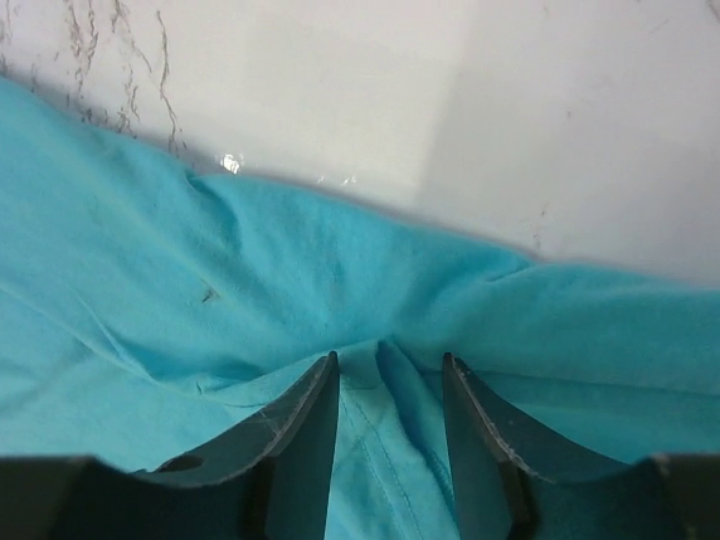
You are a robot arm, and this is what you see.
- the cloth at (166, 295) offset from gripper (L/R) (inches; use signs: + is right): -3.4
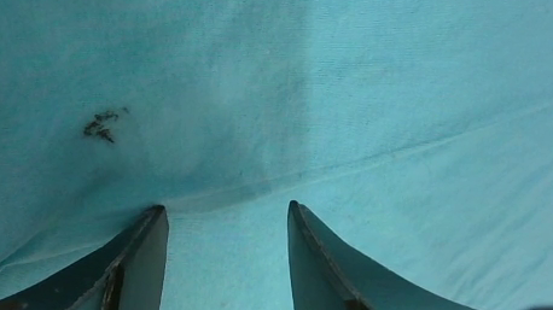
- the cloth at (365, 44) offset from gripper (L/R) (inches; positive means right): 1.9
